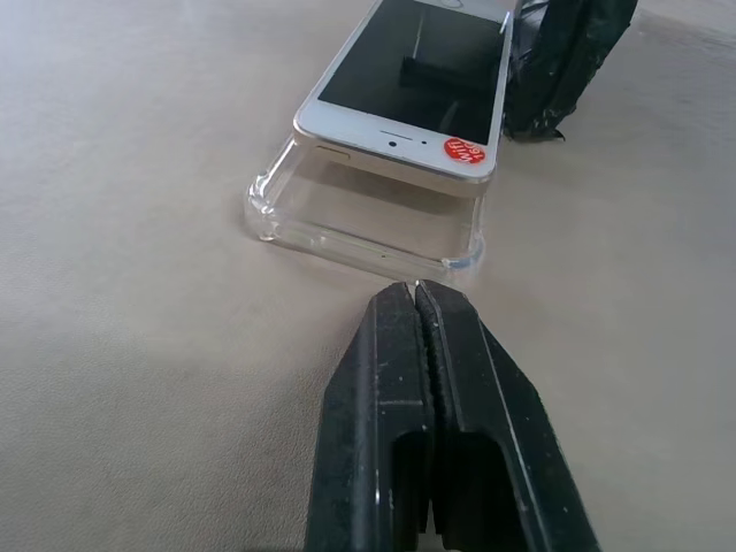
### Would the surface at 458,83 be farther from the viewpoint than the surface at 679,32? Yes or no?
No

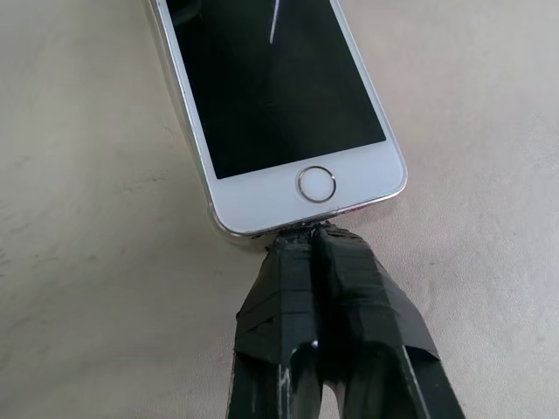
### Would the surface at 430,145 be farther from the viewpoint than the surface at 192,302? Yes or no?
Yes

